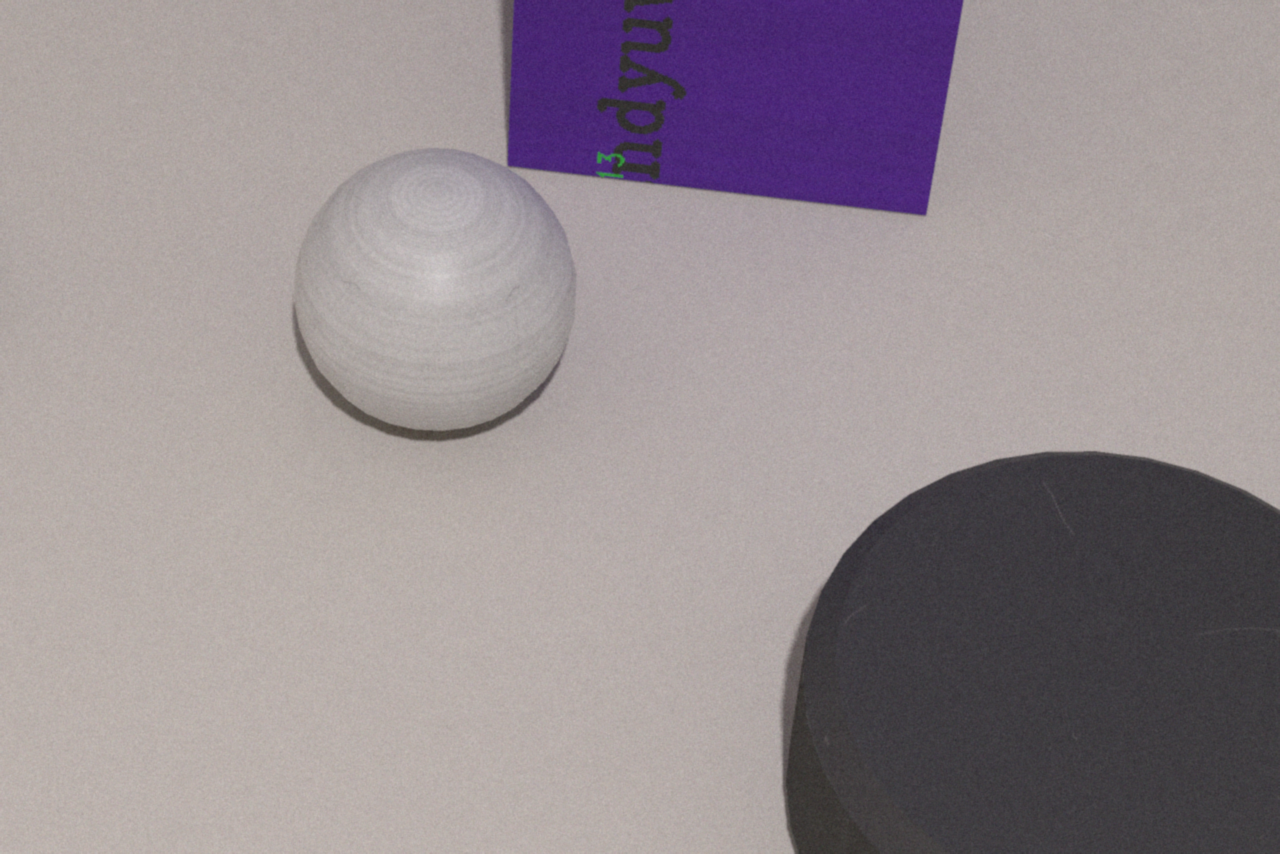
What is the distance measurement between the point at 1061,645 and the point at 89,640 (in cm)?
14.2

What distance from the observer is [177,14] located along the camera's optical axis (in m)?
0.600

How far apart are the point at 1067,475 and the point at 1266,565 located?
3.1 cm

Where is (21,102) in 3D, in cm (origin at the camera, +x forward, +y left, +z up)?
(58.5, 10.3, 5.4)

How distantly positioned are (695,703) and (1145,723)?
0.072 m

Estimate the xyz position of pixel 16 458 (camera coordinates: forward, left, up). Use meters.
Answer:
(0.537, 0.095, -0.005)

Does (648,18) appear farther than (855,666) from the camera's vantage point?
Yes

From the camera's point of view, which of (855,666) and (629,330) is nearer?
(855,666)

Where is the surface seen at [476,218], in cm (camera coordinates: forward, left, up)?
(51.7, 2.4, 3.1)

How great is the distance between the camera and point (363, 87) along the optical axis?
23.29 inches

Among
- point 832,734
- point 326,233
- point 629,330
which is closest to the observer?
point 832,734

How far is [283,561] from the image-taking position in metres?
0.527

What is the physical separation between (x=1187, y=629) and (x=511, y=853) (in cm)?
9.9

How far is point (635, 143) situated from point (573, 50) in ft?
0.073

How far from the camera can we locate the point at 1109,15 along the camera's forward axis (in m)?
0.613

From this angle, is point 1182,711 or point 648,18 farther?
point 648,18

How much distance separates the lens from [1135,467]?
0.502 meters

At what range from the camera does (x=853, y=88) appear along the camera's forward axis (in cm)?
55.9

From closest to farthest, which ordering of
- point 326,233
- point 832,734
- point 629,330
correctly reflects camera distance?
1. point 832,734
2. point 326,233
3. point 629,330

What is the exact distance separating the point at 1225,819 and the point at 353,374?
0.145 metres

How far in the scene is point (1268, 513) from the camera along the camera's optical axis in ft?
1.635

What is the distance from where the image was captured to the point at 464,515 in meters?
0.535

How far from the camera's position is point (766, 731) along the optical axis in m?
0.512
